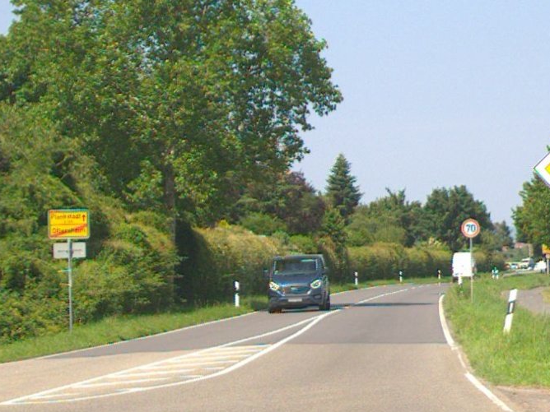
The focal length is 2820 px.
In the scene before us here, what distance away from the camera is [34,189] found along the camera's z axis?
264ft

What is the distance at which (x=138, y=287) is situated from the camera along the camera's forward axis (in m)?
77.9

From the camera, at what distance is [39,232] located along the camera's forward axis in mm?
79564

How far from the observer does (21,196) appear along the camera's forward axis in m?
80.1
